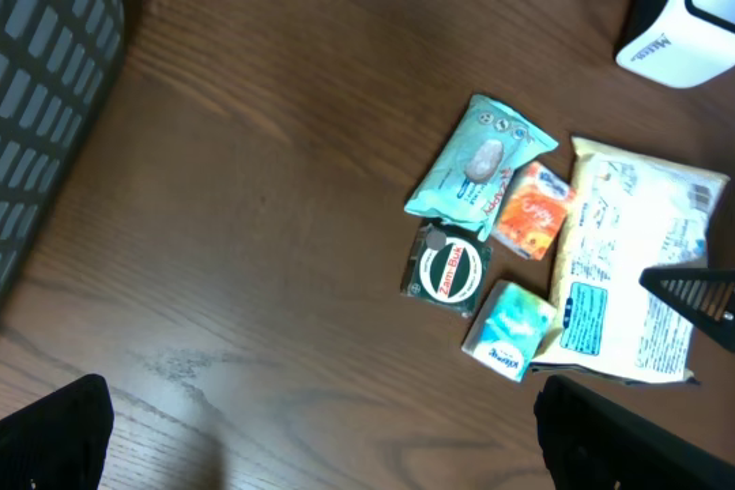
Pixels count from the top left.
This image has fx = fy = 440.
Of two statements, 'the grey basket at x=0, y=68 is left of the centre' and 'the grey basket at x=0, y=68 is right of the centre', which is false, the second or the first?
the second

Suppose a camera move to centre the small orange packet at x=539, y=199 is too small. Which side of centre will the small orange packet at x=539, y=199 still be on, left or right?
right

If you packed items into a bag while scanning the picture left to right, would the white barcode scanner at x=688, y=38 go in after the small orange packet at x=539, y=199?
yes

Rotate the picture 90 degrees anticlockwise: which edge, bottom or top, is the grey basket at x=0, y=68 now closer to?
bottom

